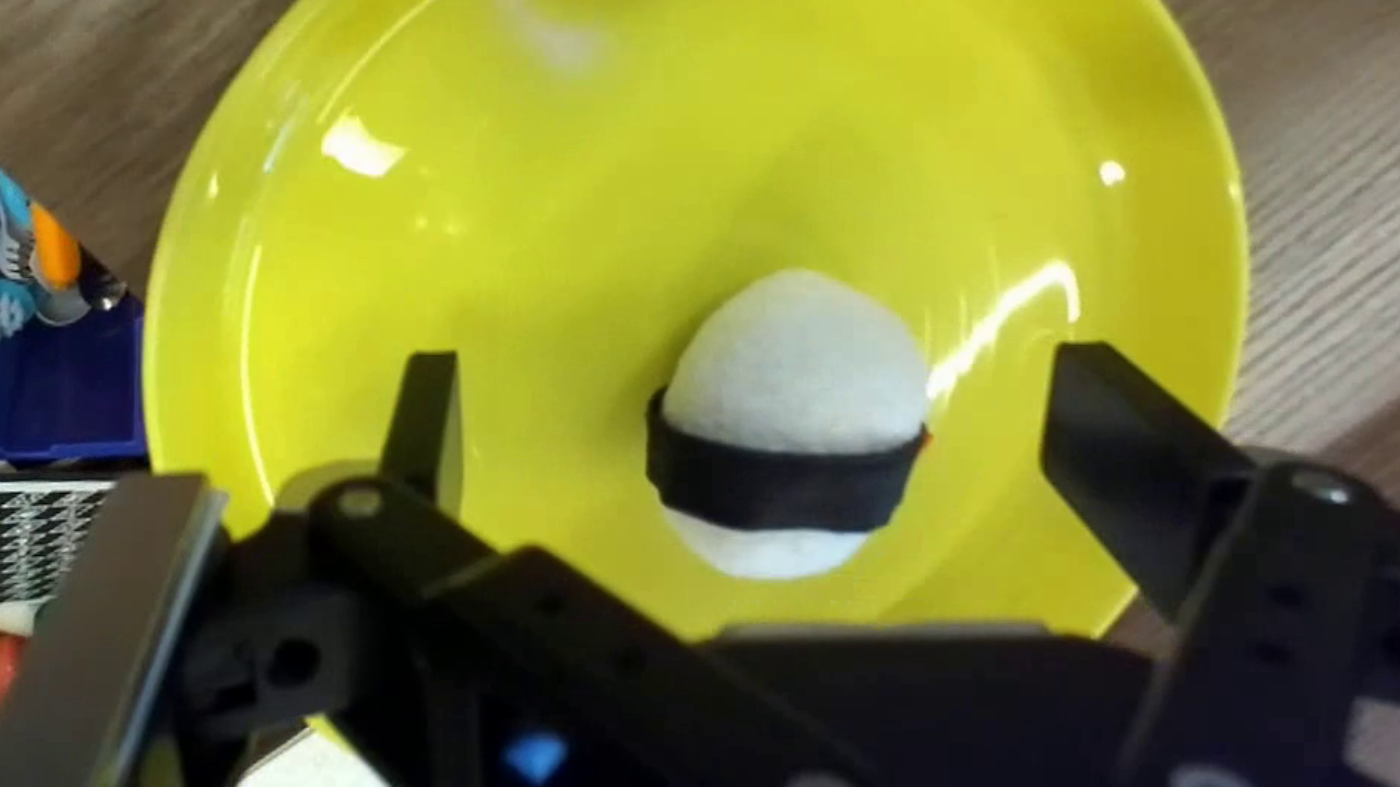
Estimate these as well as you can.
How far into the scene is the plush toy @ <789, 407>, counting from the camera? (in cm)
16.5
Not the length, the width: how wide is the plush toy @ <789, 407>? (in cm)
4.1
